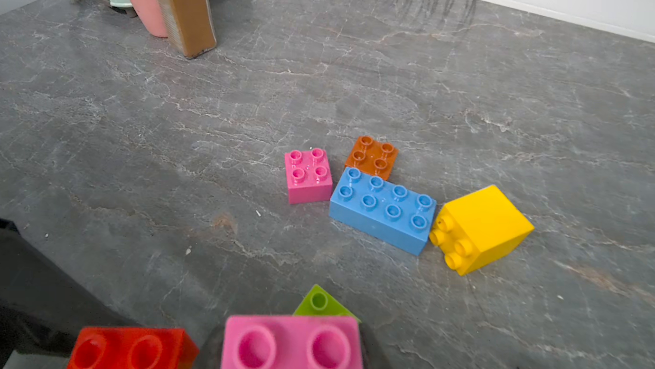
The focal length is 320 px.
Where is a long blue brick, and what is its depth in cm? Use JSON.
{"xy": [372, 204], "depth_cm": 20.5}
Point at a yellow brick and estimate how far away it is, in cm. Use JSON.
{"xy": [480, 228], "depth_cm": 18.3}
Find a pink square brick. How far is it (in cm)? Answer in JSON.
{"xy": [290, 367], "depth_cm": 6.8}
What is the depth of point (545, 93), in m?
0.30
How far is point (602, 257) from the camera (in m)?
0.20
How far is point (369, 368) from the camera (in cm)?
7.5
